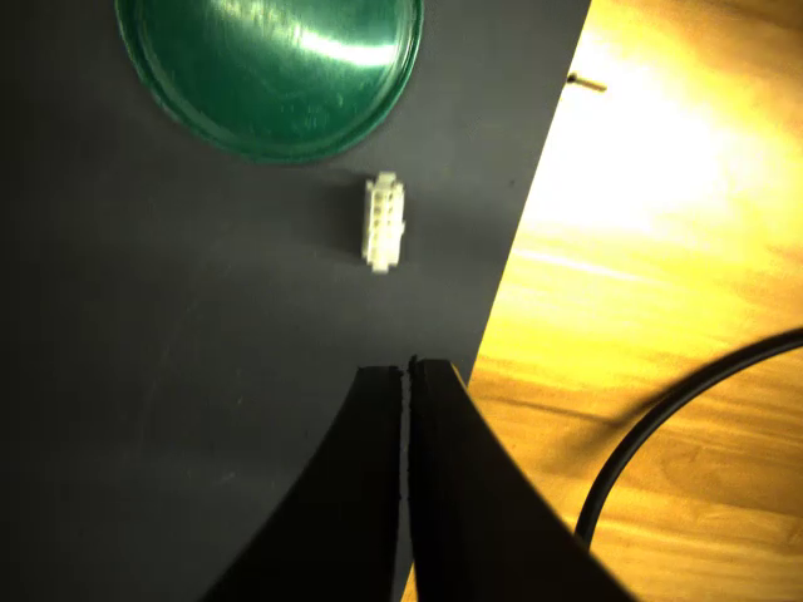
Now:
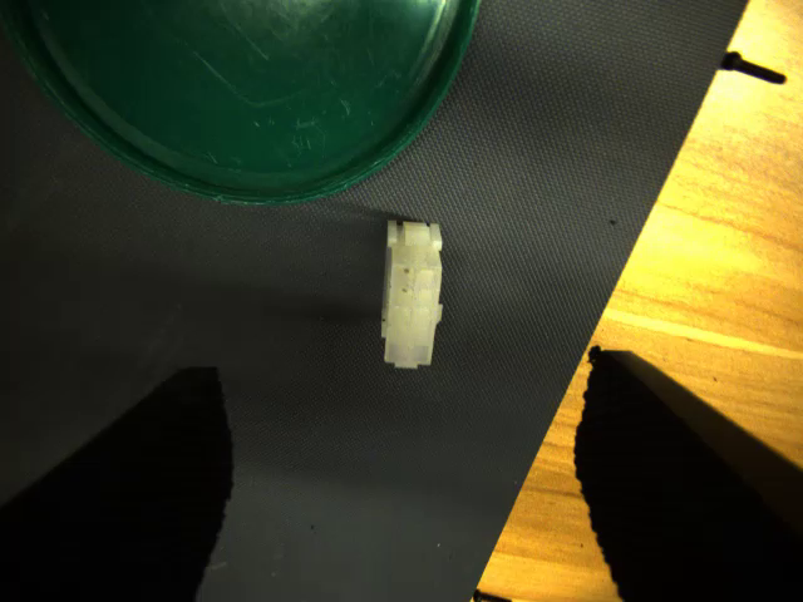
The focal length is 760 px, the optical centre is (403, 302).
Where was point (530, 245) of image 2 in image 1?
[458, 197]
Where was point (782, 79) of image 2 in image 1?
[605, 88]
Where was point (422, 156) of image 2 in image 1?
[386, 135]
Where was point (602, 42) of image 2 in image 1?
[497, 63]
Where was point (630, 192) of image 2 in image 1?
[521, 161]
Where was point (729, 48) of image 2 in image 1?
[574, 69]
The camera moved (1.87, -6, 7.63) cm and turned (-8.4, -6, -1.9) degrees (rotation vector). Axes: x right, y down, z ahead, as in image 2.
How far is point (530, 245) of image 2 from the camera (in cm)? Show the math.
Same point in image 1: (458, 197)
Lens distortion: small
Corrected for the turn = (458, 197) rotated by (8.4, 6, 1.9) degrees = (548, 81)
Parallax in y = 81 - 245 = -164 px
Pixels from centre = 81 - 302 = -221 px
Depth = (focal length * move down - pixels from centre * move ahead) / parallax = (760 * (-6) - (-221) * 7.63) / (-164) = (-4560 - (-1686.23)) / (-164) = -2873.77 / (-164) = 17.5 cm
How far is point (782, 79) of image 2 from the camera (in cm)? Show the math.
Same point in image 1: (605, 88)
Lens distortion: small
Corrected for the turn = (605, 88) rotated by (8.4, 6, 1.9) degrees = (717, -40)
Parallax in y = -40 - 79 = -119 px
Pixels from centre = -40 - 302 = -342 px
Depth = (focal length * move down - pixels from centre * move ahead) / parallax = (760 * (-6) - (-342) * 7.63) / (-119) = (-4560 - (-2609.46)) / (-119) = -1950.54 / (-119) = 16.4 cm
